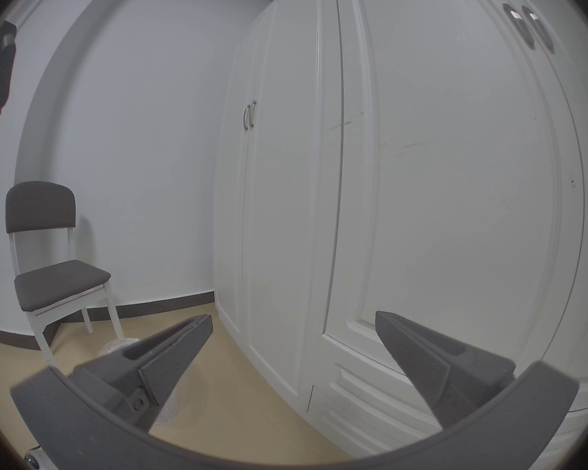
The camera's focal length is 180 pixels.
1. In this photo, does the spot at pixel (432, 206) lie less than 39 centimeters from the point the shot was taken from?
Yes.
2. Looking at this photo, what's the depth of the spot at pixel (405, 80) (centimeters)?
19.7 centimeters, roughly.
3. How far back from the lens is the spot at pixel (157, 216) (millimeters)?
The depth is 872 millimeters.
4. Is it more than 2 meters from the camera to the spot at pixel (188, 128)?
No.
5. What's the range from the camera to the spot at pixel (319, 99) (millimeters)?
I'd estimate 332 millimeters.
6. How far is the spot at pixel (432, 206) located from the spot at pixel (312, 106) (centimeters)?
Around 33.0 centimeters.
